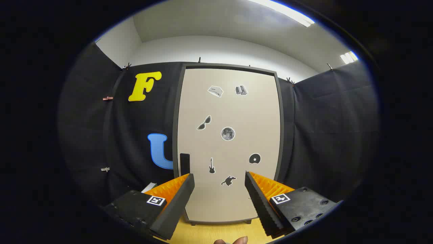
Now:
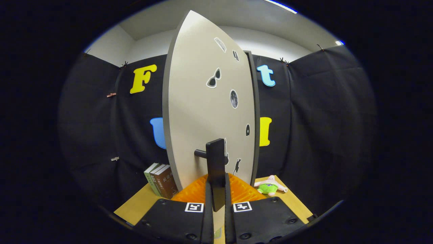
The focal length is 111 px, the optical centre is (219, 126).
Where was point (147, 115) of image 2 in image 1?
[145, 129]
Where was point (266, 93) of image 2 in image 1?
hidden
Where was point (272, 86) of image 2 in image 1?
hidden
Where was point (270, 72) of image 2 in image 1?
hidden
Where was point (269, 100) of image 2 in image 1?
hidden
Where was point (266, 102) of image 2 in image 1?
hidden
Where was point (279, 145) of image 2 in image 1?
hidden
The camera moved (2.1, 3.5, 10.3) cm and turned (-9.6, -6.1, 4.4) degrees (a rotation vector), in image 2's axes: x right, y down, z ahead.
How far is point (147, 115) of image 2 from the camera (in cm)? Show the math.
Match in image 1: (145, 129)
Lens distortion: too large to triangulate
Depth by eye ≈ 69.5 cm
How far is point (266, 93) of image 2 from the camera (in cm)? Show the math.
Match in image 1: hidden, so can't triangulate
Depth by eye ≈ 80.4 cm
